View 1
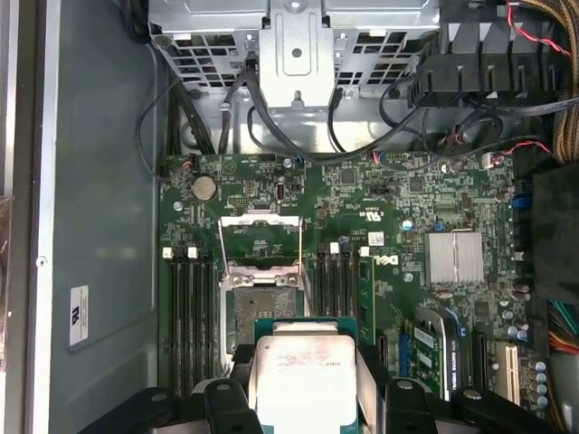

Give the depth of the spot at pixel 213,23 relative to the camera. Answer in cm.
roughly 23.5 centimetres
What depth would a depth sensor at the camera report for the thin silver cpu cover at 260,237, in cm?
roughly 30.5 centimetres
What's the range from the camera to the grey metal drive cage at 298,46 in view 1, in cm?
roughly 23.1 centimetres
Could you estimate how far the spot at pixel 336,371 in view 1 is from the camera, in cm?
roughly 15.0 centimetres
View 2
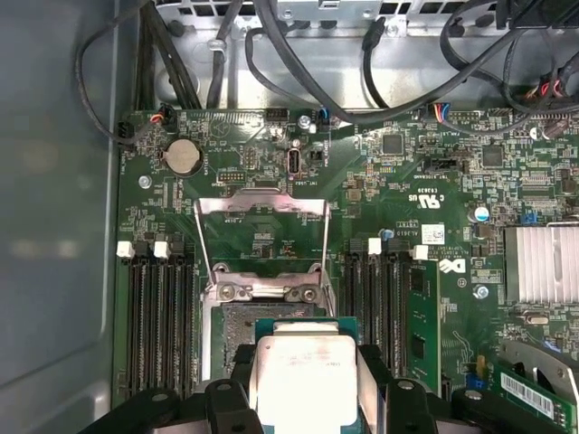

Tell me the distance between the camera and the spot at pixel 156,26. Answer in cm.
roughly 22.3 centimetres
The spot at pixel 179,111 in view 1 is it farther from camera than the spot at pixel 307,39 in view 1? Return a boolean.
true
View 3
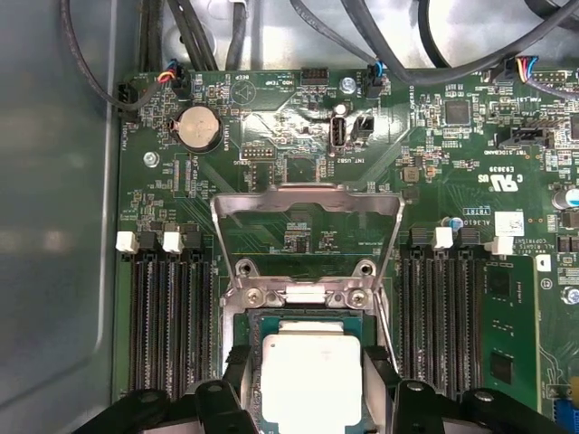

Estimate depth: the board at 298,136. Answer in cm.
roughly 17.1 centimetres
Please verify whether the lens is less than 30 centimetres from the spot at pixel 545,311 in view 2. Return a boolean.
true
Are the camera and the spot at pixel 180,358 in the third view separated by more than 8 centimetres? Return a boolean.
true
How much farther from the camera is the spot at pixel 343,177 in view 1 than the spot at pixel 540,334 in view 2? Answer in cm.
10.8 centimetres
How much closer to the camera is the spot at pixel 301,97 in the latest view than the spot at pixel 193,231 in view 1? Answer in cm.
13.4 centimetres
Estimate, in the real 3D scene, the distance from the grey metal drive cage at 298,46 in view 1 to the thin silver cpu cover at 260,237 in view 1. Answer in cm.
roughly 15.0 centimetres
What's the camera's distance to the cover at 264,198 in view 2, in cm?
roughly 21.0 centimetres
